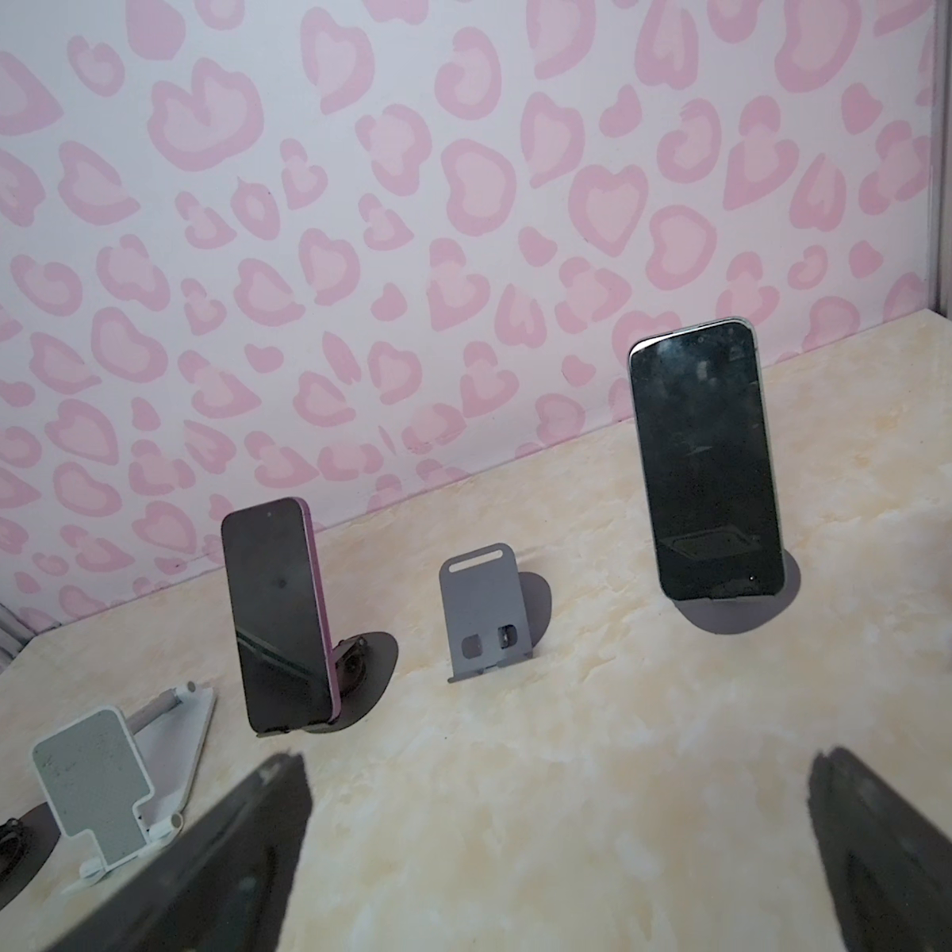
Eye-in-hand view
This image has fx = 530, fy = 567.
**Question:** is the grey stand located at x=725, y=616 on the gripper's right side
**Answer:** Yep

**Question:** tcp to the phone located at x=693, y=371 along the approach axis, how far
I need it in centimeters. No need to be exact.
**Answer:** 23 centimeters

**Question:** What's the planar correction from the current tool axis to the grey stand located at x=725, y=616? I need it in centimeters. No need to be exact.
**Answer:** Right 11 centimeters / down 14 centimeters

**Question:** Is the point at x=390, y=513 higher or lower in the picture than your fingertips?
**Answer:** Higher

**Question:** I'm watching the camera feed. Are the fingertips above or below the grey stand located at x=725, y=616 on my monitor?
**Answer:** Below

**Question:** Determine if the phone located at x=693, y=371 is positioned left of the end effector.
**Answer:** Nope

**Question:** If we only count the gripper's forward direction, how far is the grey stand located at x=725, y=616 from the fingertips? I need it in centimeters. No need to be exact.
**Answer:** 20 centimeters

